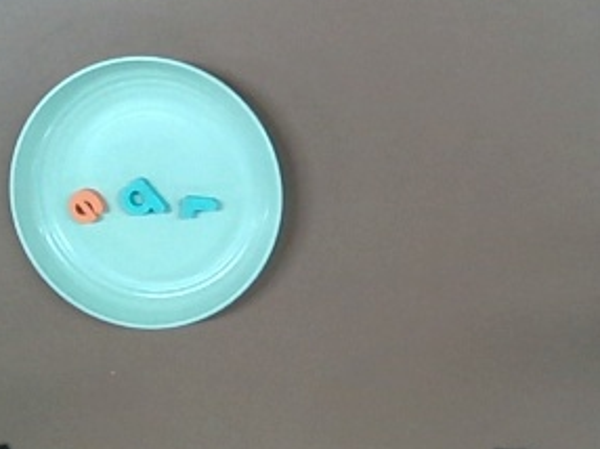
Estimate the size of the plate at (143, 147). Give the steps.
Physical size ~ 19.9 cm
Edges: (146, 57), (146, 328)
Size in the image = 328 - 57 = 271 px
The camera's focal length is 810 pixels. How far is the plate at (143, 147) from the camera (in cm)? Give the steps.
Depth = focal length * physical size / size in the image = 810 * 19.9 / 271 = 59.5 cm
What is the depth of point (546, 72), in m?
0.579
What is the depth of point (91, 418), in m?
0.639
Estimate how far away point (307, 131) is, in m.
0.595
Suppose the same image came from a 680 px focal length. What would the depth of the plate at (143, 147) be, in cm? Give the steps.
Depth = focal length * physical size / size in the image = 680 * 19.9 / 271 = 49.9 cm
